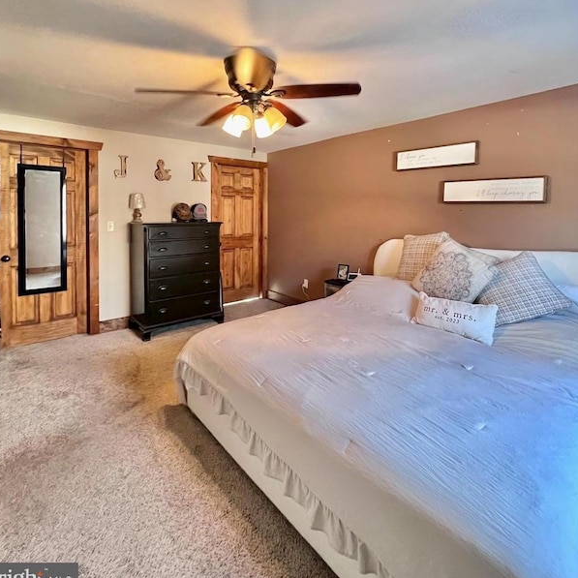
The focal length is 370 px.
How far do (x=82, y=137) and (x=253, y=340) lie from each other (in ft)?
10.4

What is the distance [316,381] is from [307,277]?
3283 millimetres

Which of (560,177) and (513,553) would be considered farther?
(560,177)

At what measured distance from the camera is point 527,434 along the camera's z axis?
3.91ft

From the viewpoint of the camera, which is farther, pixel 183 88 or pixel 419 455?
pixel 183 88

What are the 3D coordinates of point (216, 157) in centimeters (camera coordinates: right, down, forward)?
(-94, -170, 479)

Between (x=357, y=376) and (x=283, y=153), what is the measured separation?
161 inches

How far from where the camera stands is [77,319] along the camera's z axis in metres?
4.07

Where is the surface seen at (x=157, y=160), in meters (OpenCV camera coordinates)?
(-1.54, -1.50, 4.31)

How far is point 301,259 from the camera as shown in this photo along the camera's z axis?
16.1 ft

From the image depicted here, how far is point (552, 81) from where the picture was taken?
8.13 ft

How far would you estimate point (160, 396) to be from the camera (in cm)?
274

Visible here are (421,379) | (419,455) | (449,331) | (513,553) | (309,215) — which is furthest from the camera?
(309,215)

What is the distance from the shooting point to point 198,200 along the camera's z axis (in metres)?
4.74

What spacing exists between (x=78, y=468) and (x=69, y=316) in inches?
98.7

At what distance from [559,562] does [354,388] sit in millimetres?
790

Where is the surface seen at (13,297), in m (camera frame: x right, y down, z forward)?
(-2.73, 0.09, 3.67)

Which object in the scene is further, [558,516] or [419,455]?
[419,455]

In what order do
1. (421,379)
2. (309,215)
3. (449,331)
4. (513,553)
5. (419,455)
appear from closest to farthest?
(513,553)
(419,455)
(421,379)
(449,331)
(309,215)

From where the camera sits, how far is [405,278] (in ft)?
10.2

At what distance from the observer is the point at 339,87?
199 centimetres

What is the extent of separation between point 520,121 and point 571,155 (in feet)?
1.48

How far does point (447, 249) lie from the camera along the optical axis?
2.67 meters
